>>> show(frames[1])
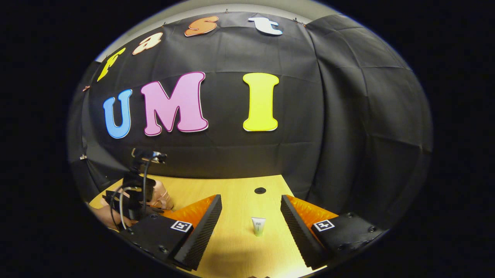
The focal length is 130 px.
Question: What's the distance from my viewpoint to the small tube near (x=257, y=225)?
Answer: approx. 24.7 centimetres

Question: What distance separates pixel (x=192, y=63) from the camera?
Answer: approx. 43.1 centimetres

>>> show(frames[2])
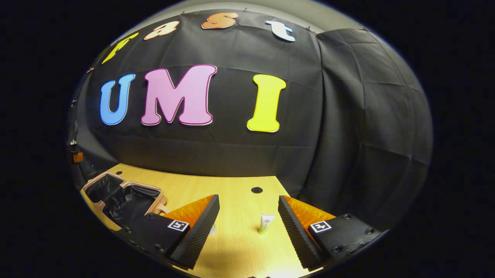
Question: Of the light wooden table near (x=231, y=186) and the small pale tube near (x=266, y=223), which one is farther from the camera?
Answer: the light wooden table

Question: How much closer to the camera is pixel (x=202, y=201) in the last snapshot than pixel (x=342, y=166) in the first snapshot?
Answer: 40.5 centimetres

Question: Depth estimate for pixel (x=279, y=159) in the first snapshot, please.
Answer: approx. 65.0 centimetres

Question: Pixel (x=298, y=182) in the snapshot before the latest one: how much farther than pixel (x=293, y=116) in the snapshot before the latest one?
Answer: approx. 12.9 centimetres

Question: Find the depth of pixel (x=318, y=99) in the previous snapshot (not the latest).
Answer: approx. 58.8 centimetres

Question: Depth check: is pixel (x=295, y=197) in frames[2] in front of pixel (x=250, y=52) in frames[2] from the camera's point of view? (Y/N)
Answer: N

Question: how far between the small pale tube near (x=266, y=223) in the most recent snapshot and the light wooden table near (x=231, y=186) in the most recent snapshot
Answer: approx. 34.6 centimetres

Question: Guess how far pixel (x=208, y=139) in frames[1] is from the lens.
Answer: approx. 55.3 centimetres

